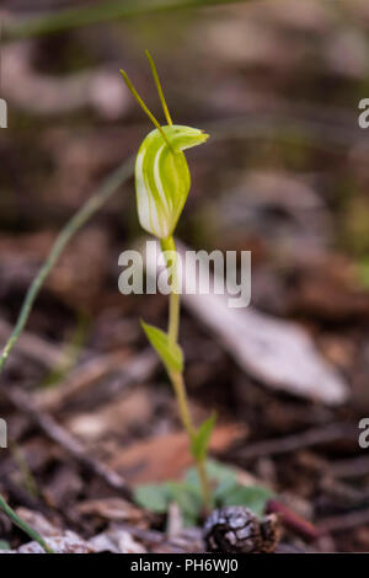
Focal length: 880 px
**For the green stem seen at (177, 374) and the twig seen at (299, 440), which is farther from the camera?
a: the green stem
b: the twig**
b

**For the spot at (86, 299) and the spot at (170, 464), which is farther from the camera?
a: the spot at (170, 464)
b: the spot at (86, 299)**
b

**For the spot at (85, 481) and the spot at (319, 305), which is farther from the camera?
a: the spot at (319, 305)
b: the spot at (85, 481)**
a

